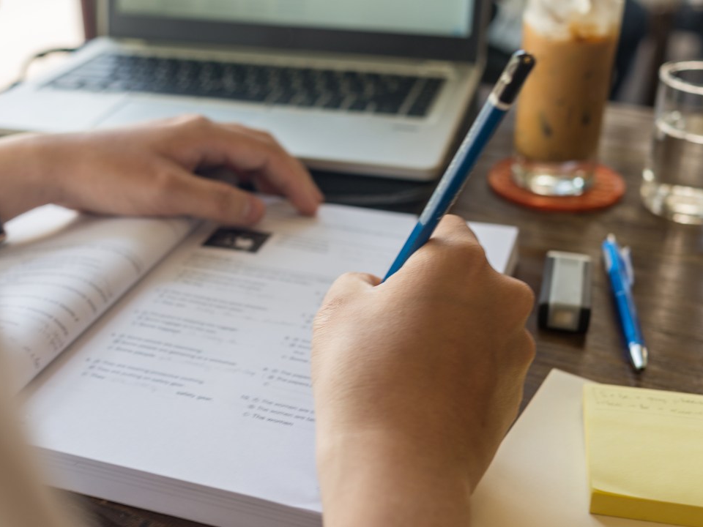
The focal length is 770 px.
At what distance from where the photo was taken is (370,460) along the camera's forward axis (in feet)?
1.18

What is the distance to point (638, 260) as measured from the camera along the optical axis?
67 centimetres

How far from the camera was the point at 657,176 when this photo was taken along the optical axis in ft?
2.41

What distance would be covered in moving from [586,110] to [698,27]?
2673 mm

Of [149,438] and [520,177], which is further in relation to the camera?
[520,177]

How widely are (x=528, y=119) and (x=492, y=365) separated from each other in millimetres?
392

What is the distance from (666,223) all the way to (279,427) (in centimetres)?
46

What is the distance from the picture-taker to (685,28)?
3.09 m

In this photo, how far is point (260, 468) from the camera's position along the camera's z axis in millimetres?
411

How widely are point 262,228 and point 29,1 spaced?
110 inches

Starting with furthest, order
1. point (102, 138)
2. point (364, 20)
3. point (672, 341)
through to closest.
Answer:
point (364, 20), point (102, 138), point (672, 341)

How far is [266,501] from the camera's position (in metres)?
0.39

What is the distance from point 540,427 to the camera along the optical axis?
1.55ft

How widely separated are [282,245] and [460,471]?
12.6 inches

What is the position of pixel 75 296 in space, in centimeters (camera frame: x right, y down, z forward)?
(-19, 2, 53)

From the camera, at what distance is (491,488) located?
42cm

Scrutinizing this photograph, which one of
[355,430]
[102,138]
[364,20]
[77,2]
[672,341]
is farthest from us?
[77,2]

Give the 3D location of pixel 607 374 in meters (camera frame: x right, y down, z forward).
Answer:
(0.17, 0.08, 0.53)

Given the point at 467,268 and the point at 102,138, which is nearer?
the point at 467,268

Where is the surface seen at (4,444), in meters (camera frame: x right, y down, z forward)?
(-0.09, 0.05, 0.21)

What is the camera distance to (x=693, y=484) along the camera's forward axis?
0.41 meters

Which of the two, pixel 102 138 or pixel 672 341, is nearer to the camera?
pixel 672 341

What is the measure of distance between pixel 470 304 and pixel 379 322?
0.06 meters
